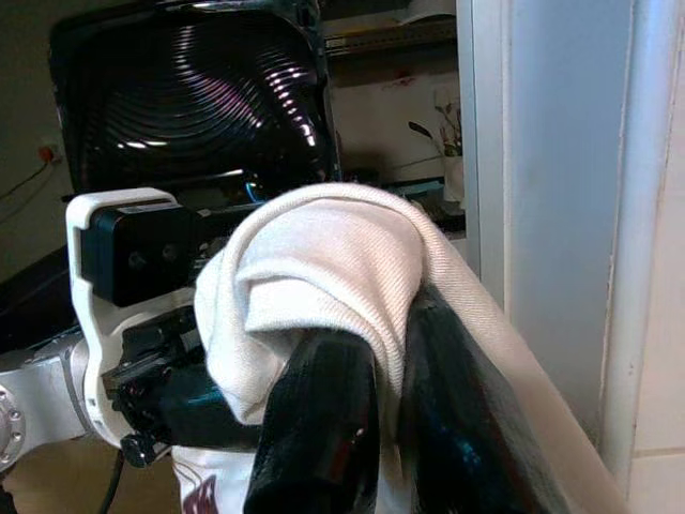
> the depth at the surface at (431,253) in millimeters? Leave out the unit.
97
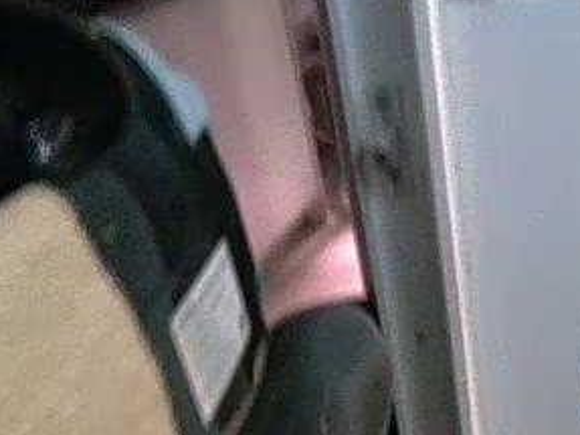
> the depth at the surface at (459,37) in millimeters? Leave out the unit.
374
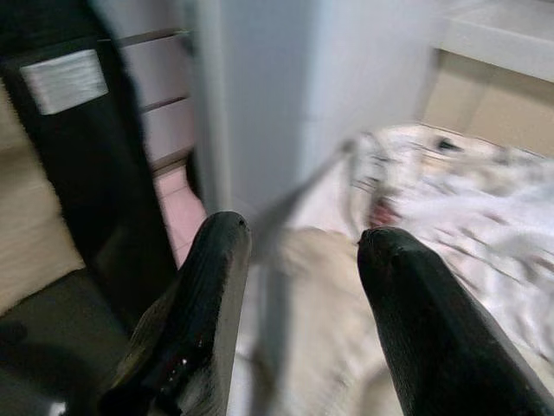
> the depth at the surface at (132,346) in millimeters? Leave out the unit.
58
